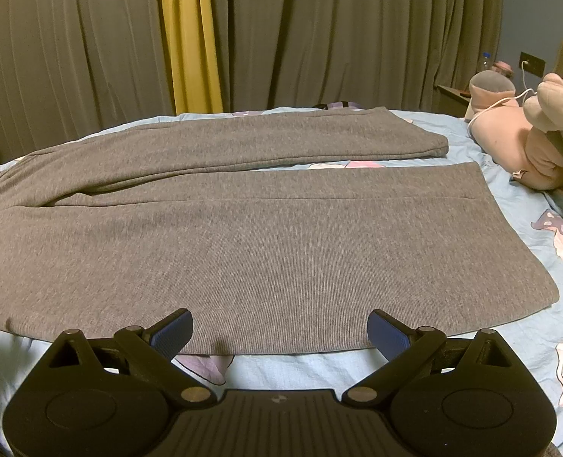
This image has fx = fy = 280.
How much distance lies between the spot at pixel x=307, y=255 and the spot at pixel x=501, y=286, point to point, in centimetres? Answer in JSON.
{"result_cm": 21.2}
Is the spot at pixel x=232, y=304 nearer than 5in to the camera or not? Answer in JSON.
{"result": false}
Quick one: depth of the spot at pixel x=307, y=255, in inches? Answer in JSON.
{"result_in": 10.5}
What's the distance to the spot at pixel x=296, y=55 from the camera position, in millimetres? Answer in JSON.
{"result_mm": 1106}
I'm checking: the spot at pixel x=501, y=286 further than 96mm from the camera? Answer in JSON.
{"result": true}
